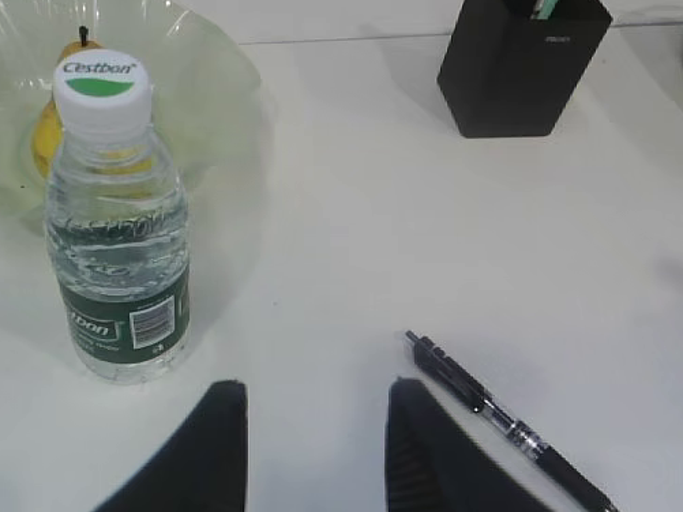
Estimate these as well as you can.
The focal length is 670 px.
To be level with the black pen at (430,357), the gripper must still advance 22.6 cm.
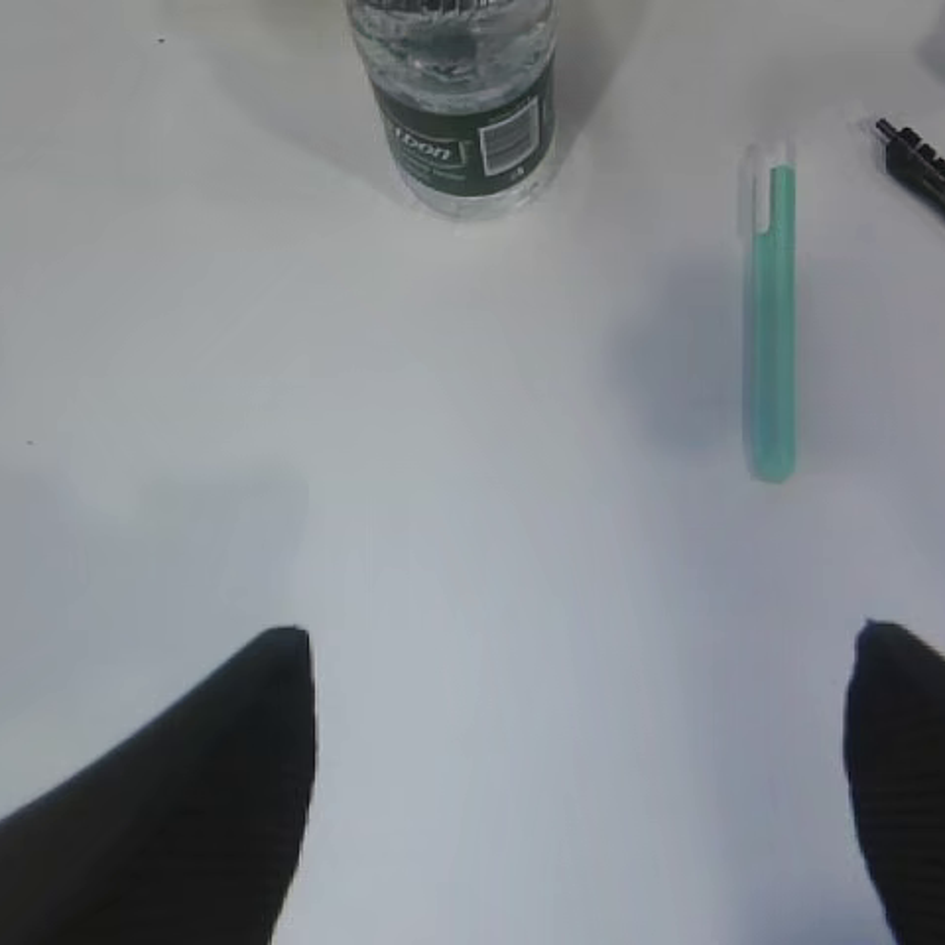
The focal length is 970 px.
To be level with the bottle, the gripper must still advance 18.5 cm.
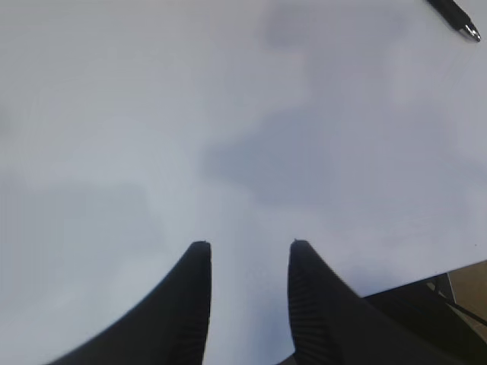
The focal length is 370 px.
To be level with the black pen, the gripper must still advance 19.2 cm.
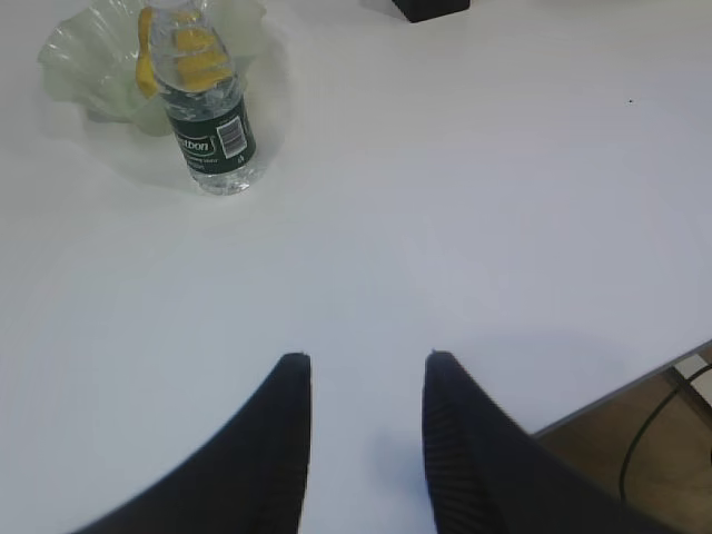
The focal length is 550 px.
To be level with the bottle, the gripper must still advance 29.1 cm.
